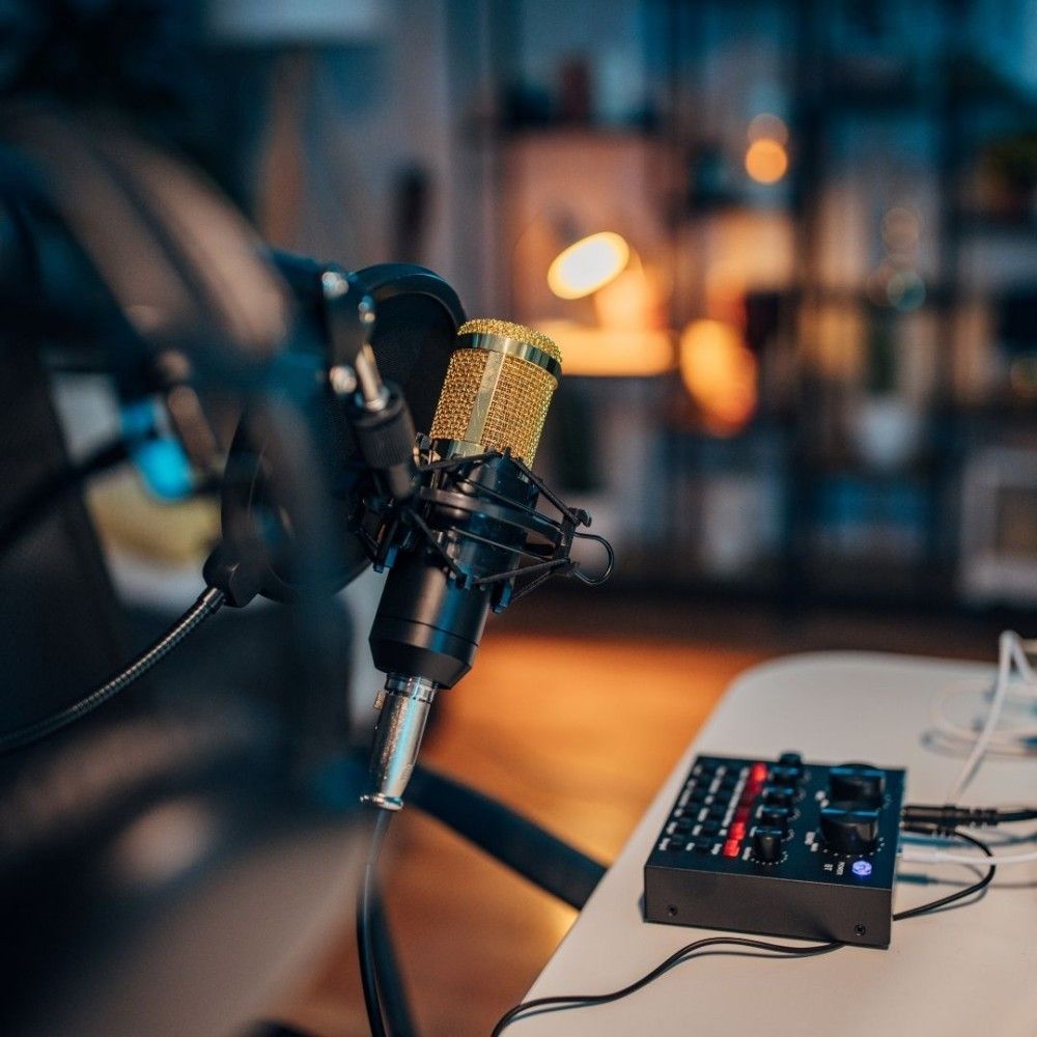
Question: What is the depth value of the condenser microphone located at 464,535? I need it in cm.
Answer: 85.9 cm

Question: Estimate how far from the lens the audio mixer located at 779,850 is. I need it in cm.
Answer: 94.2 cm

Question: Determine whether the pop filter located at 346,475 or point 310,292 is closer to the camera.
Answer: Point 310,292

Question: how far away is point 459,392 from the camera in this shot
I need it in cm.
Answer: 87.6 cm

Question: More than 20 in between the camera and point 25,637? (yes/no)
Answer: Yes

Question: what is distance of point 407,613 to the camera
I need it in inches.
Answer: 34.1 in

